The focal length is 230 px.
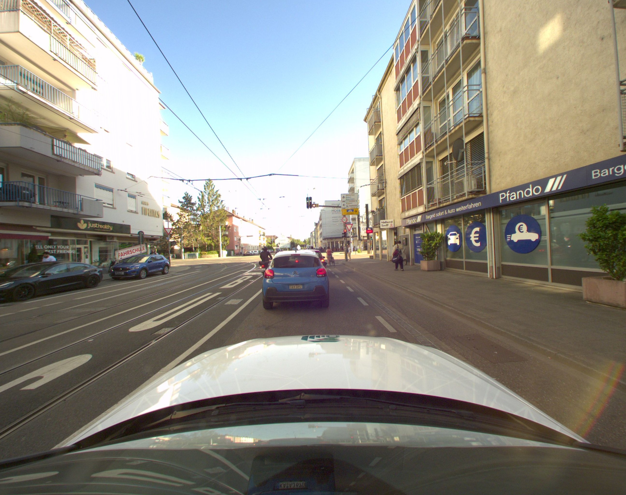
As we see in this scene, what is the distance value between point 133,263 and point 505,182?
65.5 feet

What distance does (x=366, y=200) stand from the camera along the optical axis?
62.8 m

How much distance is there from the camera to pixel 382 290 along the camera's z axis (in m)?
7.97

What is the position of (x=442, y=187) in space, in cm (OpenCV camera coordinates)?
(603, -278, 1133)

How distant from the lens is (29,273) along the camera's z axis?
1004cm

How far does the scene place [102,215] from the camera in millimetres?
15455

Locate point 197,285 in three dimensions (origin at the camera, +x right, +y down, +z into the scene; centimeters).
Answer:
(-531, 172, 1033)

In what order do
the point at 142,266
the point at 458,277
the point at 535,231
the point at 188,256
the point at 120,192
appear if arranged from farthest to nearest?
the point at 188,256
the point at 120,192
the point at 142,266
the point at 458,277
the point at 535,231

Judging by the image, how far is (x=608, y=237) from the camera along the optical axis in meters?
4.41

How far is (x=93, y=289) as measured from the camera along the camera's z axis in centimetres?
1145

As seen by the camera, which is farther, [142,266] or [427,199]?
[142,266]

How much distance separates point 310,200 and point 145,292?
54.0 feet

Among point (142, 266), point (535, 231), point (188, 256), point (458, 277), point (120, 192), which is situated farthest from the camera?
point (188, 256)

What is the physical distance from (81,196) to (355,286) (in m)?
19.0

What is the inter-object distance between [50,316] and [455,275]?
42.4 feet

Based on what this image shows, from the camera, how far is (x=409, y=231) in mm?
14686

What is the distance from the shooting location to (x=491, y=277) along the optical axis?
27.0 feet

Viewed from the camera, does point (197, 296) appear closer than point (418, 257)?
Yes

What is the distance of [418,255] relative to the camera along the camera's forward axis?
14102 millimetres

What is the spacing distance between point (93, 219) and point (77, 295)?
31.5 feet

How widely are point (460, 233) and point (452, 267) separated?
5.33ft

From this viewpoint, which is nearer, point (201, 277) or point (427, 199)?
point (427, 199)

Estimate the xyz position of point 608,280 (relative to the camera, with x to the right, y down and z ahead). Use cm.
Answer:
(552, 64, 444)
